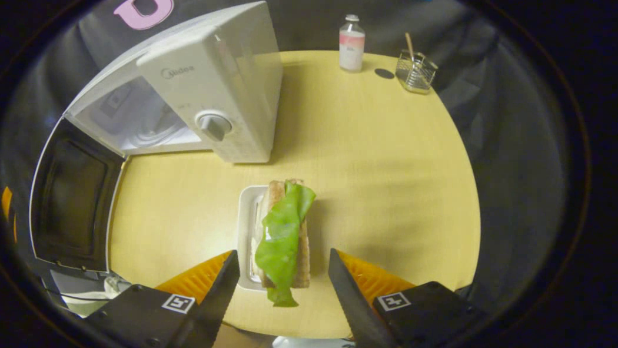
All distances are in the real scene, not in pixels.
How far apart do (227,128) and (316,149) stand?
16.2cm

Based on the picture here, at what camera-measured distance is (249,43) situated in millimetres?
167

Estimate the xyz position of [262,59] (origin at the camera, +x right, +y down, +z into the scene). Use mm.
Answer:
(-60, -190, 223)

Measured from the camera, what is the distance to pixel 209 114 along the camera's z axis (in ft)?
0.571

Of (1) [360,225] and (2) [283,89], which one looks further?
(2) [283,89]

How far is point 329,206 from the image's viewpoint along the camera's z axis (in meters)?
0.279

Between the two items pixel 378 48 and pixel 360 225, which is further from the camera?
pixel 378 48

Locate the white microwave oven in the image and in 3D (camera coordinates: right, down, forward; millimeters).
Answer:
(212, 85), at (-83, -92, 137)

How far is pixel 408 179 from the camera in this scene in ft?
0.962

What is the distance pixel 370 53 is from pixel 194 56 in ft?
1.859

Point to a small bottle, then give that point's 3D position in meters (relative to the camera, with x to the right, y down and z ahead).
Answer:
(351,43), at (0.113, -0.341, 0.330)

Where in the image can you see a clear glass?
(415, 72)

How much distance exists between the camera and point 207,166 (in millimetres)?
315

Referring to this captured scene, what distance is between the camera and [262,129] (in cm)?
25.2

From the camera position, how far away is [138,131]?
29.7 cm

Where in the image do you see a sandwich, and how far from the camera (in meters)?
(285, 235), 0.146 meters

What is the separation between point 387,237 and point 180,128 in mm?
419

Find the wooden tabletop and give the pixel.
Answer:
[376,185]

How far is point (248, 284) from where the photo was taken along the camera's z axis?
208 millimetres

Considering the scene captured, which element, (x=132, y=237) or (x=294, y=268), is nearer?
(x=294, y=268)

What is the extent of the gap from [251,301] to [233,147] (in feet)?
0.867

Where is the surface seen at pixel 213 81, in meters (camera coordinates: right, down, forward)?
(-0.080, -0.094, 0.133)

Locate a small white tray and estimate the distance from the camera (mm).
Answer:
(246,221), 243 mm
